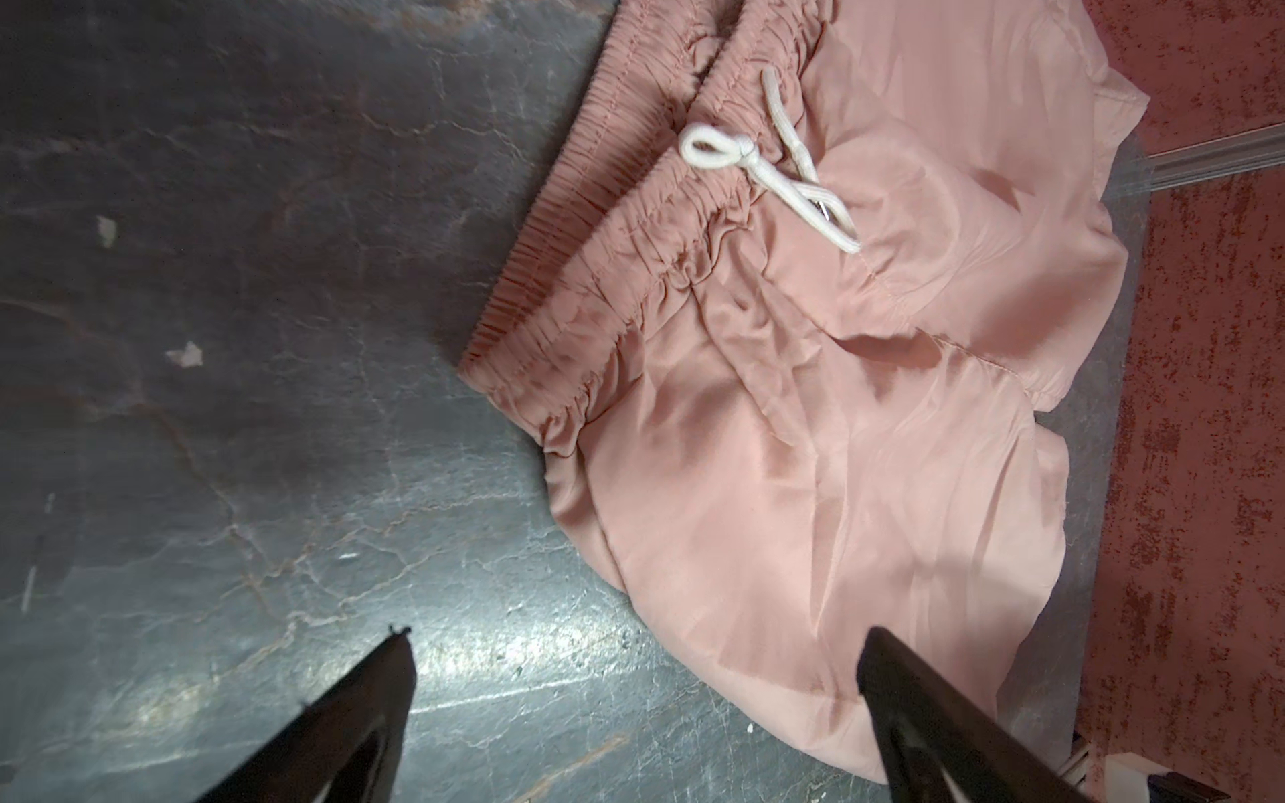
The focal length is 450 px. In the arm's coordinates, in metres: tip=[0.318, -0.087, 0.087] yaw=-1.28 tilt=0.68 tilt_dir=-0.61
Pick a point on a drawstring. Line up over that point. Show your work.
Drawstring: at (711, 148)
Spot straight below the gripper: (513, 539)
Gap right in the image ≈ 0.064 m
Gap up in the image ≈ 0.129 m
Image right, in the arm's axes = (cos(yaw), sin(yaw)) = (cos(-1.28), sin(-1.28)) = (0.287, -0.958)
Image up, in the arm's axes = (-sin(yaw), cos(yaw)) = (0.958, 0.287)
Move = gap right · image right + gap up · image up = 0.064 · (0.287, -0.958) + 0.129 · (0.958, 0.287) = (0.142, -0.024) m
Goal = tip + move = (0.318, -0.087) + (0.142, -0.024) = (0.460, -0.111) m
Length of the move = √(0.142² + (-0.024)²) = 0.144 m
Lined up before moving (within 0.02 m)? 0.144 ≥ 0.02, so no
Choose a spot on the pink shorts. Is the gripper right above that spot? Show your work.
Pink shorts: at (778, 399)
Spot straight below the gripper: (513, 539)
Gap right in the image ≈ 0.094 m
Gap up in the image ≈ 0.046 m
Image right, in the arm's axes = (cos(yaw), sin(yaw)) = (cos(-1.28), sin(-1.28)) = (0.287, -0.958)
Image up, in the arm's axes = (-sin(yaw), cos(yaw)) = (0.958, 0.287)
Move = gap right · image right + gap up · image up = 0.094 · (0.287, -0.958) + 0.046 · (0.958, 0.287) = (0.071, -0.077) m
Goal = tip + move = (0.318, -0.087) + (0.071, -0.077) = (0.389, -0.164) m
Length of the move = √(0.071² + (-0.077)²) = 0.105 m
Lined up (within 0.02 m)? 0.105 ≥ 0.02, so no
